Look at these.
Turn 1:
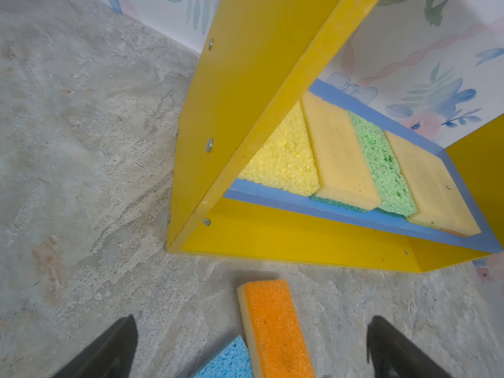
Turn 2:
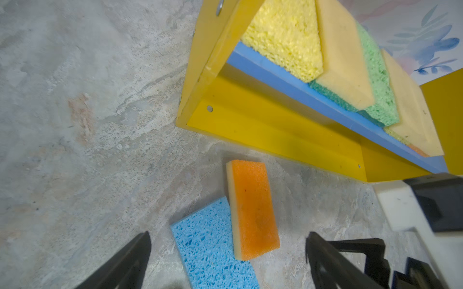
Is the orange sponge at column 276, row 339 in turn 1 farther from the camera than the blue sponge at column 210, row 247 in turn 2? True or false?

True.

